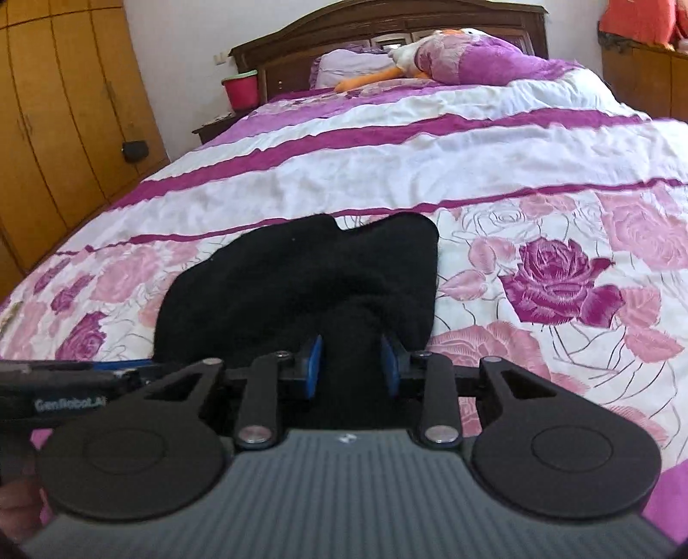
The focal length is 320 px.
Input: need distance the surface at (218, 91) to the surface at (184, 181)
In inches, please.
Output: 71.8 inches
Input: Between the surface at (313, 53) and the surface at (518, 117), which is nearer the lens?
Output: The surface at (518, 117)
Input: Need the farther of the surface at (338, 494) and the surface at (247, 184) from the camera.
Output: The surface at (247, 184)
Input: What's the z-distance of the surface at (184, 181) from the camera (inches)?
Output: 27.0 inches
